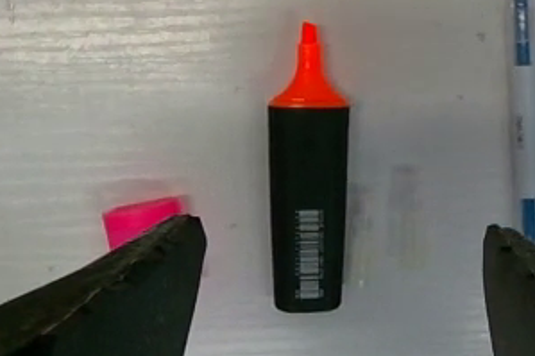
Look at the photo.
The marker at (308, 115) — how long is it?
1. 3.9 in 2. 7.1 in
1
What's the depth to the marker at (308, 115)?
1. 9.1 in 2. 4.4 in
1
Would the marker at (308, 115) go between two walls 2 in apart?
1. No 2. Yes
2
